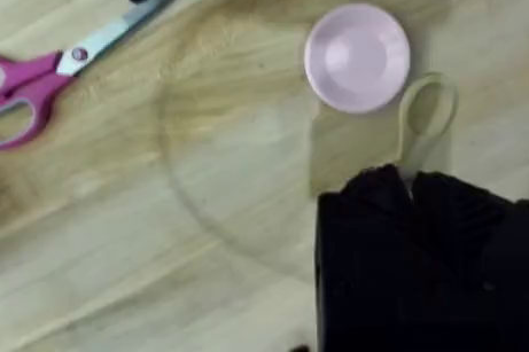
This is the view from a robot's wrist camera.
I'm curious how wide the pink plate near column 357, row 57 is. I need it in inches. About 3.1 inches
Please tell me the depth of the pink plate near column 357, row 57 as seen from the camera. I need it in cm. About 31.9 centimetres
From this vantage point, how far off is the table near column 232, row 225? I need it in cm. About 34.8 centimetres
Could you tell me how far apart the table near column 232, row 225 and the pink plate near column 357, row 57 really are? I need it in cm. About 16.9 centimetres
